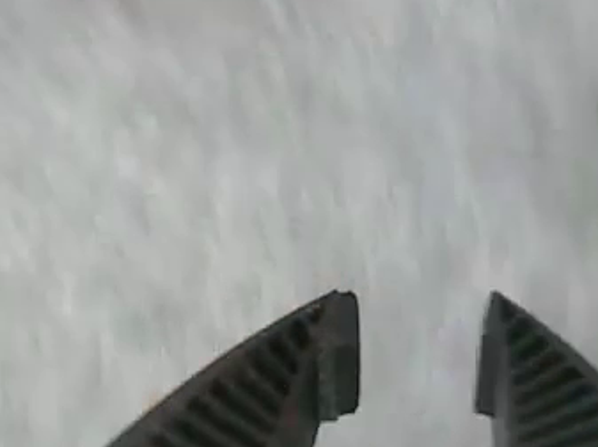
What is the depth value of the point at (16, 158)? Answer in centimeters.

22.5 cm.

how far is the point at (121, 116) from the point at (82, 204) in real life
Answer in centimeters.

2.7 cm.

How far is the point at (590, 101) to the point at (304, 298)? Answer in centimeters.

9.7 cm.

